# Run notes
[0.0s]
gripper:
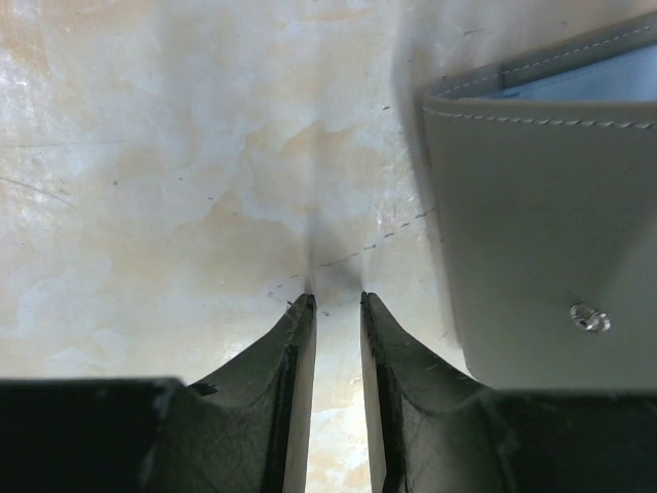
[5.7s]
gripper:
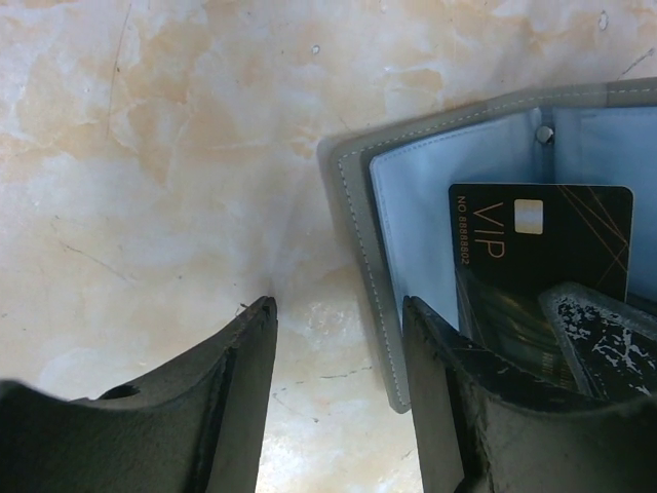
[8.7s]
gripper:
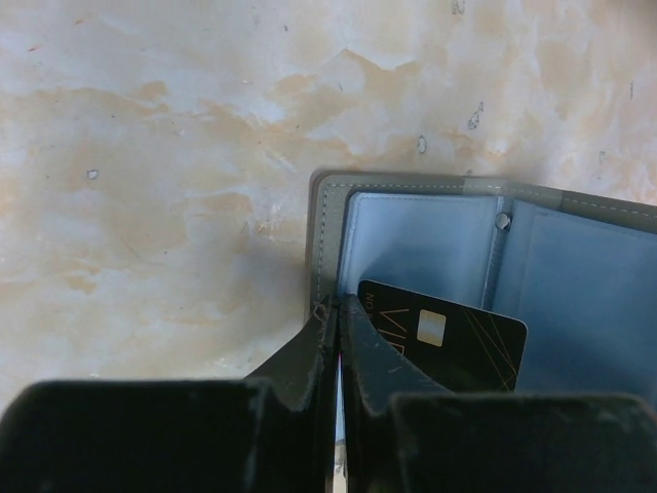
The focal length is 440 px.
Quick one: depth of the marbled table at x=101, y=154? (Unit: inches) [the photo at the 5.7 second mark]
4.9 inches.
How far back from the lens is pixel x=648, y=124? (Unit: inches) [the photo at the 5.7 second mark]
4.6 inches.
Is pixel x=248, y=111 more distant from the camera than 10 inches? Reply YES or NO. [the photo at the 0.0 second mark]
NO.
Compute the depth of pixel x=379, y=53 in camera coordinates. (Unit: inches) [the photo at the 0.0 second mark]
4.7 inches.
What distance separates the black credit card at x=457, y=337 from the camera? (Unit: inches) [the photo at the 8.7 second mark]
5.3 inches.
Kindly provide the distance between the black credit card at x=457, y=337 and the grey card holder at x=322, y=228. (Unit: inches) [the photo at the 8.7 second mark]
2.1 inches.
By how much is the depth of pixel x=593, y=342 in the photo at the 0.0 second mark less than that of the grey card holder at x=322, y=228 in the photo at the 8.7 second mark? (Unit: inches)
1.2 inches.
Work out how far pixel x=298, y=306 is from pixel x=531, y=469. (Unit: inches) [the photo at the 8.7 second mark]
4.7 inches.
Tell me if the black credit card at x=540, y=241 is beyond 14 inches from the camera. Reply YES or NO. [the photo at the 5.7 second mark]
NO.
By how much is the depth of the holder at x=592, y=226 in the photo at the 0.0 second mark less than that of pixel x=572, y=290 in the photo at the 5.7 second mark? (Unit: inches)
1.5 inches.
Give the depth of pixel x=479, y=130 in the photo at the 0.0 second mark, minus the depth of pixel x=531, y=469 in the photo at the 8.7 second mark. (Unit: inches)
3.1 inches.
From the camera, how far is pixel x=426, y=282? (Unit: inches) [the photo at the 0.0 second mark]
6.1 inches.
